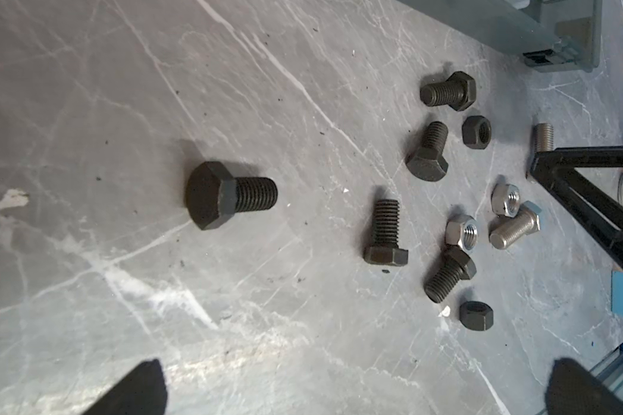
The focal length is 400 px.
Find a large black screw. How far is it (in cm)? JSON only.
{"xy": [457, 267], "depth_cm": 26.4}
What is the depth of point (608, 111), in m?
0.509
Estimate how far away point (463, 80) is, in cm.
25.5
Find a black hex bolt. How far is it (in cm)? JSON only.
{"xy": [426, 163], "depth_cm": 23.7}
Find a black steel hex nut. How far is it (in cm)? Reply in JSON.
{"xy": [477, 126], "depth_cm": 28.1}
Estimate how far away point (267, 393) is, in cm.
18.8
